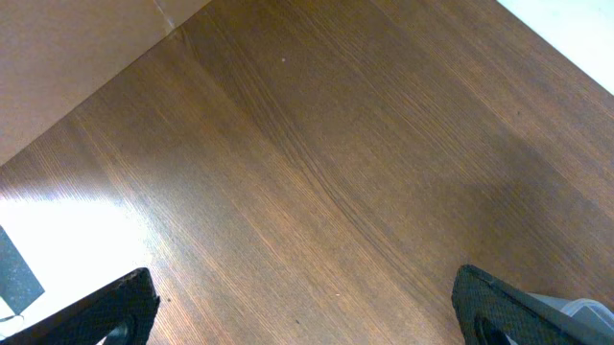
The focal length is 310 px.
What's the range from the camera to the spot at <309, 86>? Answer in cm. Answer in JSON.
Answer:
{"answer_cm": 48.3}
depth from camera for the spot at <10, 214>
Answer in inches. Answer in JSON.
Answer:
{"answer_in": 18.2}
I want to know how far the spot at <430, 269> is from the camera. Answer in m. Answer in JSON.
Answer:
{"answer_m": 0.423}
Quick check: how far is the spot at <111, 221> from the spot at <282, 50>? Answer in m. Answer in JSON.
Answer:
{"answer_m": 0.368}
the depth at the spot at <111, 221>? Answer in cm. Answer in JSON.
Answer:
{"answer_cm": 45.4}
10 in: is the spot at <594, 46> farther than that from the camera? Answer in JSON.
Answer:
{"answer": true}
